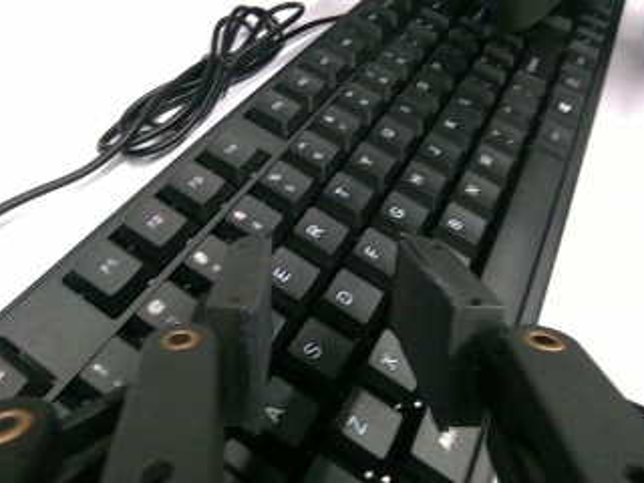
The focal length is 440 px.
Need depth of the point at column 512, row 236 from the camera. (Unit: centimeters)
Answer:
about 15.6 centimeters
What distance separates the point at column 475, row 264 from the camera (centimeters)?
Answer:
about 15.1 centimeters
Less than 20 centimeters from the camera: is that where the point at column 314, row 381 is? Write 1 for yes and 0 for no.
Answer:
1
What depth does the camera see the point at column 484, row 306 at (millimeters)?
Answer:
about 74 millimeters
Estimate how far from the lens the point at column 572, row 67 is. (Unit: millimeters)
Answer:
about 228 millimeters
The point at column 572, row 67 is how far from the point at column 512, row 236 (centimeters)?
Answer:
about 12.7 centimeters
